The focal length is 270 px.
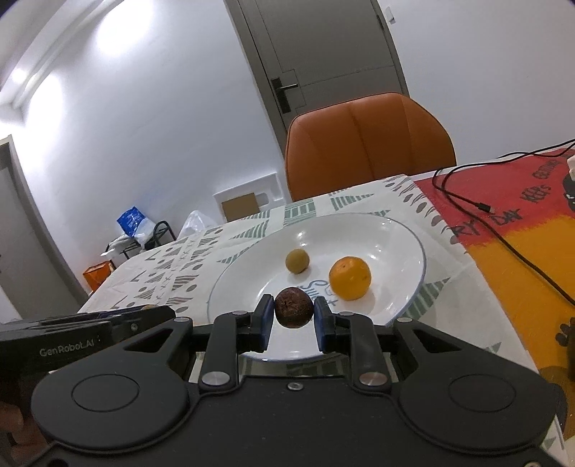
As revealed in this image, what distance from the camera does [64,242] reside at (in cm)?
201.4

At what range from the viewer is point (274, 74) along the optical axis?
4.566ft

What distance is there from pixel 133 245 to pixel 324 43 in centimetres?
197.0

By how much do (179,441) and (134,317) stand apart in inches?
5.24

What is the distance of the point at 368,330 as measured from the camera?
0.083 metres

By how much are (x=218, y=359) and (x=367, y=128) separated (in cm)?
74.6

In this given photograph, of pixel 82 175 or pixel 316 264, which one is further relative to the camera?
pixel 82 175

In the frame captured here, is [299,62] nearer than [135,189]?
Yes

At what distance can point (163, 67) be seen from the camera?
135.0 centimetres

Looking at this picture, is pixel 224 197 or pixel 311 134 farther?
pixel 224 197

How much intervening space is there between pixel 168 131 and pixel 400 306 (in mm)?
1839

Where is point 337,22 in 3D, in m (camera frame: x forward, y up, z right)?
(1.209, 1.288, 0.255)

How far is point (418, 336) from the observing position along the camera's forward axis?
0.078 m

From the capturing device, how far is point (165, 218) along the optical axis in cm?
186.3

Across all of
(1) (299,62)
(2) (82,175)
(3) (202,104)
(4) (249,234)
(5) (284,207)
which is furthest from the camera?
(2) (82,175)

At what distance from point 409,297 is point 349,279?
0.064 metres

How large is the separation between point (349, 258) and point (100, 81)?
221.6 centimetres

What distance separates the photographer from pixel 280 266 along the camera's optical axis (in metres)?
0.309

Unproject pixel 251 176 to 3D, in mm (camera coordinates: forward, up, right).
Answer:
(1699, 392, -286)

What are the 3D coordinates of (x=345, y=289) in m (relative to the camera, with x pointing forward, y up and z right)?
(0.226, -0.045, 0.044)

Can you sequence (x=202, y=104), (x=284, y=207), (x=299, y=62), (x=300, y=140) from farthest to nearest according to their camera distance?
1. (x=202, y=104)
2. (x=299, y=62)
3. (x=300, y=140)
4. (x=284, y=207)

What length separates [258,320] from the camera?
10.0 cm

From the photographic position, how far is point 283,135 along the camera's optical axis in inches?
61.82
